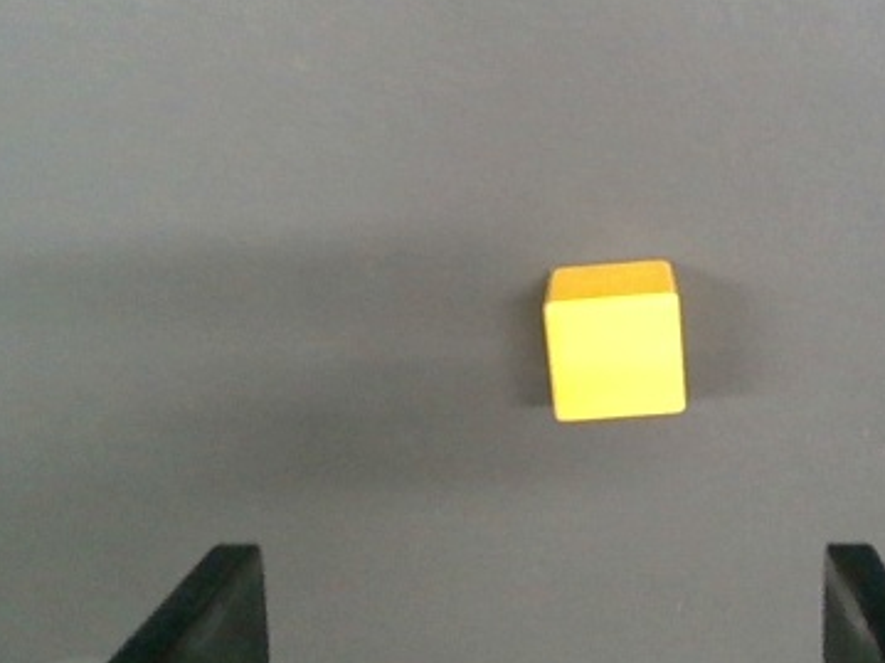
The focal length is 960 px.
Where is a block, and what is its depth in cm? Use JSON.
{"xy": [612, 316], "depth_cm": 36.1}
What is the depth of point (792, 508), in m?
0.436
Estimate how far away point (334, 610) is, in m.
0.447
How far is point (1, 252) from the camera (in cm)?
40.8
